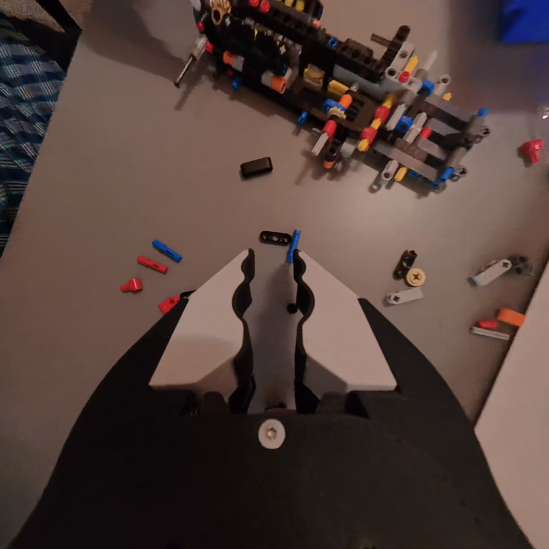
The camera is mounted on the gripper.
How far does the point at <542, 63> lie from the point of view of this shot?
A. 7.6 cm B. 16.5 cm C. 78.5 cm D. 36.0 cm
B
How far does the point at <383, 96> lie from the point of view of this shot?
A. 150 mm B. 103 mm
A
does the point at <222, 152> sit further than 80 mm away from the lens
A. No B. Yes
B
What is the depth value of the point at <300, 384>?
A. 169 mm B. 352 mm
A
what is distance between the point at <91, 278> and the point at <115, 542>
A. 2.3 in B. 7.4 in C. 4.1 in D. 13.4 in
B
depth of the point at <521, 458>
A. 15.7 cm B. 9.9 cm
A
